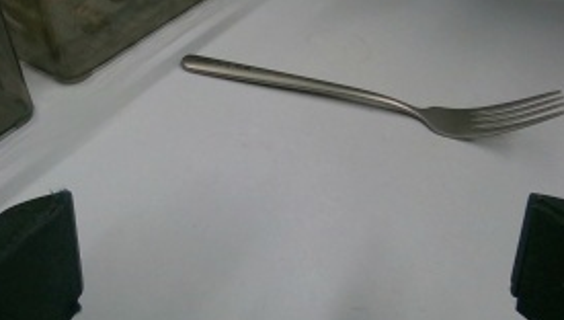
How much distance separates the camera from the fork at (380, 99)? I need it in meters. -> 0.240 m
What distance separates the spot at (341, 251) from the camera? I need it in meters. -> 0.175 m
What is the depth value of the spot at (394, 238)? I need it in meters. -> 0.182 m
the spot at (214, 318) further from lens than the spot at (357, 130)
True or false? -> false
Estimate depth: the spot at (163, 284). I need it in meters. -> 0.154 m
